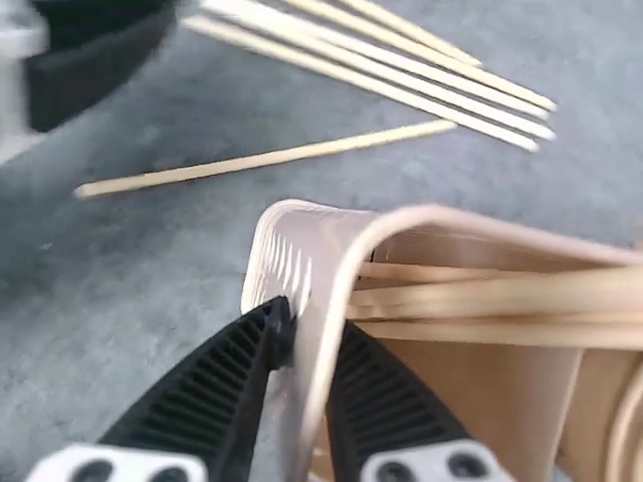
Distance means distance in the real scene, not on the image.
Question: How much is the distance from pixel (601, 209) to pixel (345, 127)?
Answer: approx. 177 mm

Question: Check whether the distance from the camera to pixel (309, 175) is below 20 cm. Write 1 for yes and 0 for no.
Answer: 0

